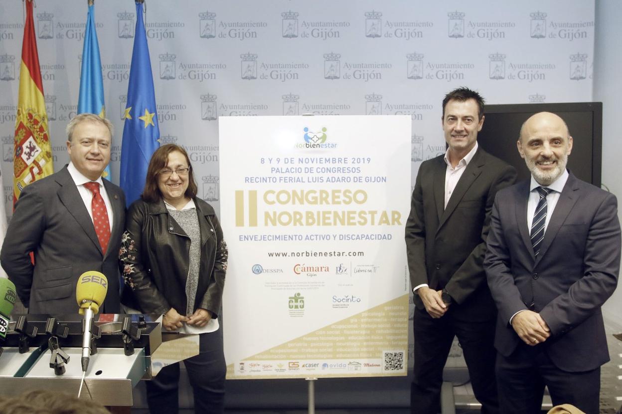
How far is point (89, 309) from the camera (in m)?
1.376
